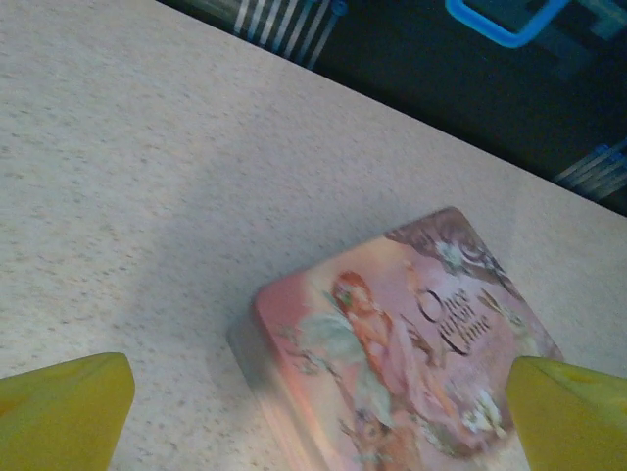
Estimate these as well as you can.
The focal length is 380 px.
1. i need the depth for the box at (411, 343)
approx. 27.8 centimetres
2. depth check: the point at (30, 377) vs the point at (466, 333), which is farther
the point at (466, 333)
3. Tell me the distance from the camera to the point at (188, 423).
approx. 26.9 centimetres
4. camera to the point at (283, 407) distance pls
approx. 25.2 centimetres
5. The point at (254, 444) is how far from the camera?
approx. 28.1 centimetres
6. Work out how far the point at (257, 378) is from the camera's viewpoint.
approx. 27.4 centimetres
